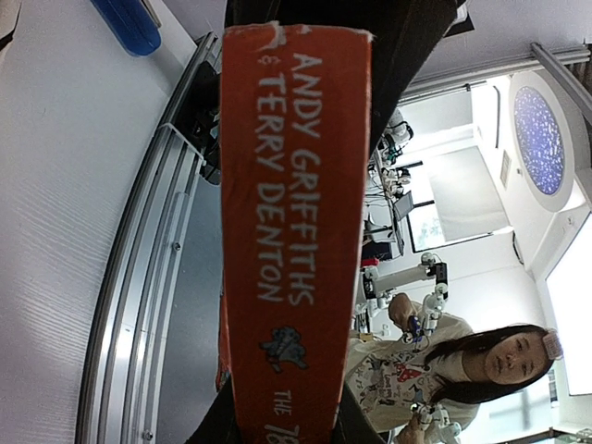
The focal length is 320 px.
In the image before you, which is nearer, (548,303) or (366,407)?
(366,407)

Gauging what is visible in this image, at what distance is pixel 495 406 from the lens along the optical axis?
314.2cm

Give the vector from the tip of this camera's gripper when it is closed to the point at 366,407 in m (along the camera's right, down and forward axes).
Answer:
(0.258, 0.575, 0.790)

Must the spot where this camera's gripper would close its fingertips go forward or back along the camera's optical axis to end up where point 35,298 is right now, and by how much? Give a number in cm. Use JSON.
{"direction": "forward", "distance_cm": 12.4}

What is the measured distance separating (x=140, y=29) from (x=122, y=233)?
30.2 cm

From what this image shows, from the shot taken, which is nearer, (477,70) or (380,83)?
(380,83)

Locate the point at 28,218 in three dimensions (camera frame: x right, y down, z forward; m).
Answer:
(-0.245, 0.002, 0.228)

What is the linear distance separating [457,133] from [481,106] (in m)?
0.782

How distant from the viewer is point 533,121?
241.1 cm

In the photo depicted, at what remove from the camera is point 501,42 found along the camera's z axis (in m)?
0.538

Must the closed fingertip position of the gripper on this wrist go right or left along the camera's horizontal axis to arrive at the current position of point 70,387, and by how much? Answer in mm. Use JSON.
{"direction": "left", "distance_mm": 209}

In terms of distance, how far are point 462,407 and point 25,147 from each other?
1195 millimetres

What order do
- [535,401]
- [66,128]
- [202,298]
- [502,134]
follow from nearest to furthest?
[66,128] < [202,298] < [535,401] < [502,134]

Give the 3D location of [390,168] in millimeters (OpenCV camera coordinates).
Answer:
(981, -454, 2883)

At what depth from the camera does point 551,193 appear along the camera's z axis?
2389 mm

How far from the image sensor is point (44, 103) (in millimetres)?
257

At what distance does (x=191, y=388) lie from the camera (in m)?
0.358

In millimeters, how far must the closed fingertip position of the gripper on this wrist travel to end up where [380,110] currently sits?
91

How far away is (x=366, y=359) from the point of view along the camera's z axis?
0.970m

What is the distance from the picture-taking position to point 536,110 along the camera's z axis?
7.407ft

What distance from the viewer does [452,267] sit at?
4612 millimetres

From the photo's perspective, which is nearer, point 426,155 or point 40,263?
point 40,263

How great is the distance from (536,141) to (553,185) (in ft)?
1.596

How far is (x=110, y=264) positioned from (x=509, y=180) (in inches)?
211.50

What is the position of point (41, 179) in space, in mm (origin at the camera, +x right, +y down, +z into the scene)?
(-247, -36, 247)

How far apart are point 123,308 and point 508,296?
204.51 inches

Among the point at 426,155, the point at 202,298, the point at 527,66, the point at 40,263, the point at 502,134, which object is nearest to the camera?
the point at 40,263
